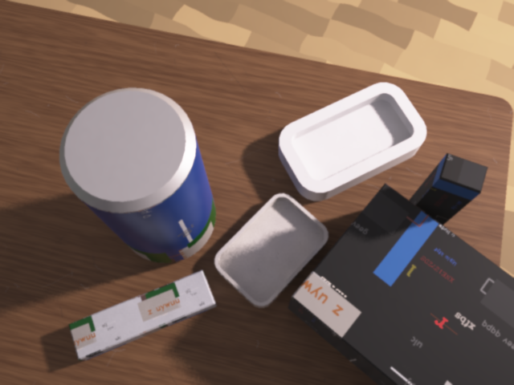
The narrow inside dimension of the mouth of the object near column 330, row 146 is 1.5 in.
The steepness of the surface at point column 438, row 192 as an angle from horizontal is 90 deg.
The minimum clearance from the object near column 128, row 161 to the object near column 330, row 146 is 2.2 in.
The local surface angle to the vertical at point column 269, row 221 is 90 deg.
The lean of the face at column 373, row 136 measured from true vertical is 90 deg.
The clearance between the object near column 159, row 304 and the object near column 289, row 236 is 0.3 in.
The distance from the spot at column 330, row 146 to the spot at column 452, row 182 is 4.3 in.
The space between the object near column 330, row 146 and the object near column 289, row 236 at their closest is 0.3 in.
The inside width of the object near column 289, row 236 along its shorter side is 1.7 in.
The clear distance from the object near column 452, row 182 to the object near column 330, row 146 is 1.1 in.
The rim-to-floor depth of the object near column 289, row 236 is 0.3 in.
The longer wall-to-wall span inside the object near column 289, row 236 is 2.6 in.
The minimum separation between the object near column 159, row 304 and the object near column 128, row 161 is 0.5 in.
